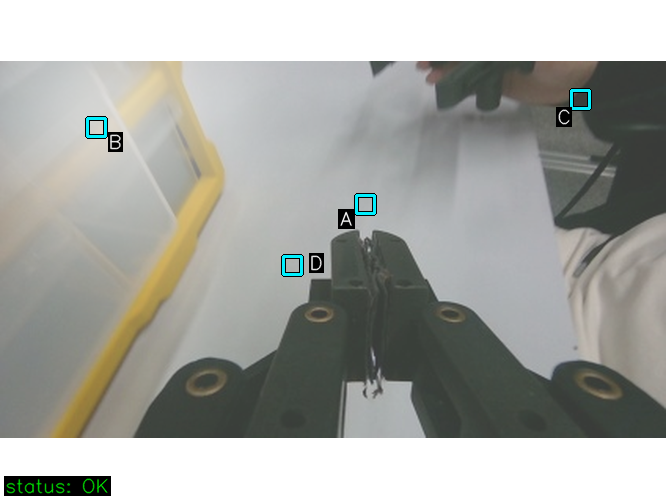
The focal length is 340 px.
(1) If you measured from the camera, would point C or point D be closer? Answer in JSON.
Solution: {"value": "point D"}
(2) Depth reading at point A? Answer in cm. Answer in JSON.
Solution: {"value_cm": 31.3}
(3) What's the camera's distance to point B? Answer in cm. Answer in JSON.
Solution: {"value_cm": 18.5}
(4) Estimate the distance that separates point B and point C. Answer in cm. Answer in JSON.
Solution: {"value_cm": 41.5}
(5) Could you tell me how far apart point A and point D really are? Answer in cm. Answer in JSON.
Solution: {"value_cm": 9.0}
